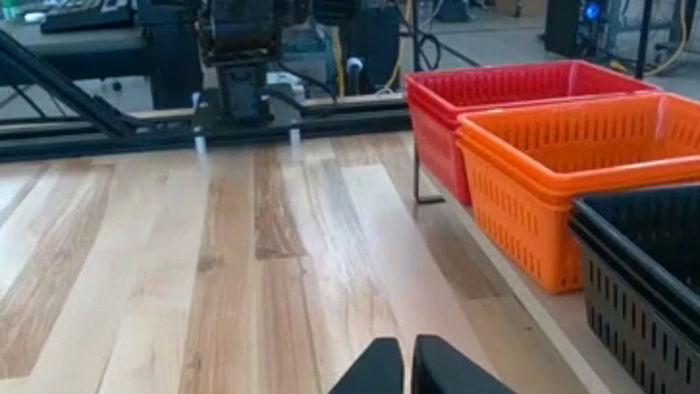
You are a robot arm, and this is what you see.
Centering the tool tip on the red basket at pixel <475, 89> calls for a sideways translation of 9.3 cm to the right.
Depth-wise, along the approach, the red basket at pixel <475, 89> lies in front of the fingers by 42.0 cm.
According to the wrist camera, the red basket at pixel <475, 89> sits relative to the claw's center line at 0.5 cm up.
